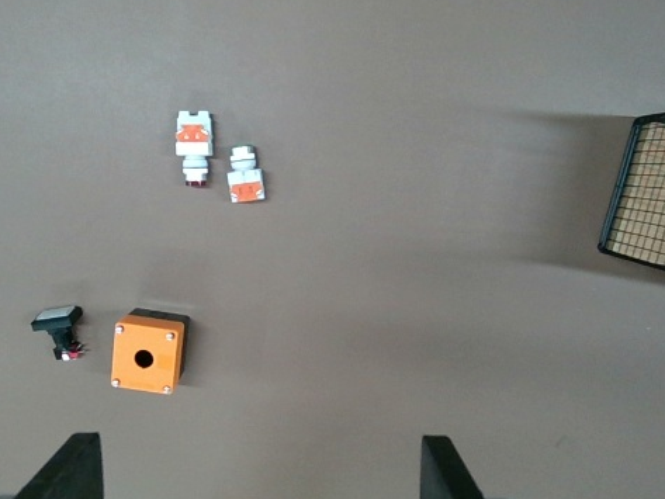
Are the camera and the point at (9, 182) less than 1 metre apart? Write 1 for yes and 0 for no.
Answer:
1
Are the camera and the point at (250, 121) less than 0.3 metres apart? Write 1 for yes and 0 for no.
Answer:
0
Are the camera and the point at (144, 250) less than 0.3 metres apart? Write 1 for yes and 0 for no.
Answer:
0
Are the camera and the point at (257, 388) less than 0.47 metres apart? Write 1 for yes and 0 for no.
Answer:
0
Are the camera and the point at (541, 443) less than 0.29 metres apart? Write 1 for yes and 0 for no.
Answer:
0
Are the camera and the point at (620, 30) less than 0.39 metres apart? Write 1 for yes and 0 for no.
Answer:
0
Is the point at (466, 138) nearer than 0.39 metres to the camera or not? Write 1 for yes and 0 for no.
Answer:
0
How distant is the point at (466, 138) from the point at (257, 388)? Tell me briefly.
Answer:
Roughly 0.390 metres.
